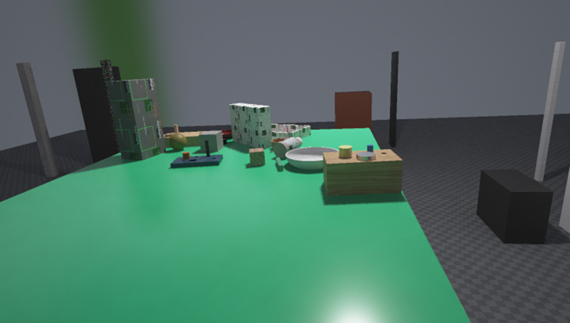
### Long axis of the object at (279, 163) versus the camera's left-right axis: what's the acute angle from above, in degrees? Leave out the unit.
82

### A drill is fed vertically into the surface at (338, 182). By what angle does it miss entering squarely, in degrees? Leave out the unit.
90

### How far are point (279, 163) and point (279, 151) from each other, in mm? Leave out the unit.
100

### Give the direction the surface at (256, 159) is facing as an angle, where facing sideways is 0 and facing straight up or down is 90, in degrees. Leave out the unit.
0

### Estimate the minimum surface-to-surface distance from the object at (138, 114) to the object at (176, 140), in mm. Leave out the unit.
12

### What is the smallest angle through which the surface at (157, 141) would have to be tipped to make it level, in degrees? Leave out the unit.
90

